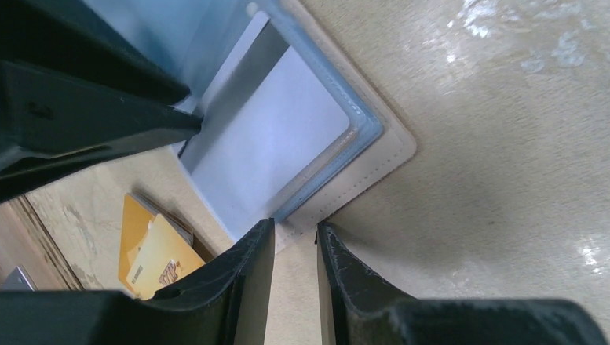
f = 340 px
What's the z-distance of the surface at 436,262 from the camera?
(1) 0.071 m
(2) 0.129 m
(2) 0.129 m
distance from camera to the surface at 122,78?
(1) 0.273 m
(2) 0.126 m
(2) 0.126 m
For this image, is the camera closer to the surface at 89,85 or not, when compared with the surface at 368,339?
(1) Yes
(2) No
(2) No
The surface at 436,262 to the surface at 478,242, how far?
0.018 m
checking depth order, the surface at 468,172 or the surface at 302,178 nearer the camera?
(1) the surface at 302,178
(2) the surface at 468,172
(2) the surface at 468,172
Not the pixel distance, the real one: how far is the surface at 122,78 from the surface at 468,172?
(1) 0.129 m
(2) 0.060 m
(1) 0.129 m
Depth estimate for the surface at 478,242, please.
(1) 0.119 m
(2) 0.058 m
(1) 0.119 m
